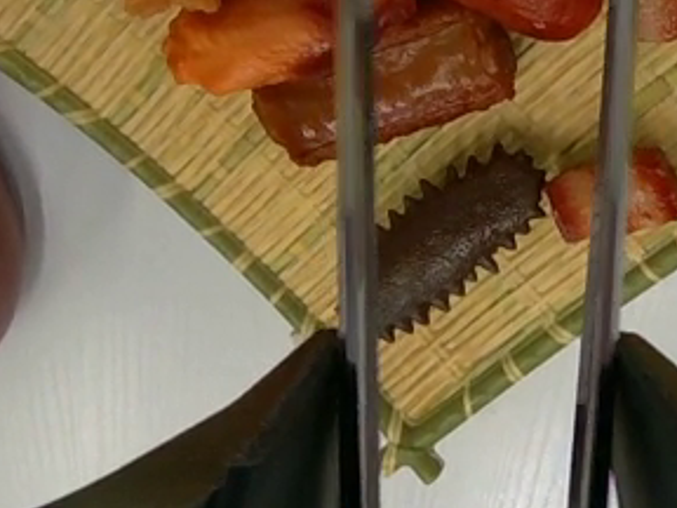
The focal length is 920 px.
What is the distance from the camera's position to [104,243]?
33.9 cm

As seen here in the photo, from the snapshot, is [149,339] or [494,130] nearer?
[494,130]

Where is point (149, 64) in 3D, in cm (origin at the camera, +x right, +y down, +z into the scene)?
(-5.6, -5.7, 28.8)

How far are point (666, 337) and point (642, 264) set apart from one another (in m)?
0.034

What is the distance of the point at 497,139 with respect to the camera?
0.864ft

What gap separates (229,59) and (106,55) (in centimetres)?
6.1

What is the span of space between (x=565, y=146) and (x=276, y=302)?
11.0 cm

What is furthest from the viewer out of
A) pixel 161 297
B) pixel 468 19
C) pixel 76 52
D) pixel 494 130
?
pixel 161 297

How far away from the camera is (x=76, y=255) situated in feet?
1.136

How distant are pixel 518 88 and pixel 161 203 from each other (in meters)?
0.132

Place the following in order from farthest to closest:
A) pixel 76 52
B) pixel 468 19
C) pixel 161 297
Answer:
pixel 161 297 > pixel 76 52 > pixel 468 19

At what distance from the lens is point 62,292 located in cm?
35.8

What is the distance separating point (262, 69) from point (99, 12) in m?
0.068

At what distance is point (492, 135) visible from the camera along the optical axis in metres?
0.263

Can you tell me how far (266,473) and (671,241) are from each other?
0.192m

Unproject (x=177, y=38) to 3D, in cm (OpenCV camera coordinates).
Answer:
(-4.3, -5.8, 25.6)

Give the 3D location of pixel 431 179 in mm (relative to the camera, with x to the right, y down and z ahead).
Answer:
(28, -22, 275)

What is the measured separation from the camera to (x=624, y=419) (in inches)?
4.91

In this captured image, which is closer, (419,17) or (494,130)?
(419,17)

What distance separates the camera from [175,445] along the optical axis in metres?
0.102

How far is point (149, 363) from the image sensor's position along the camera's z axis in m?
0.361

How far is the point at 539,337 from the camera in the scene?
28.4 cm
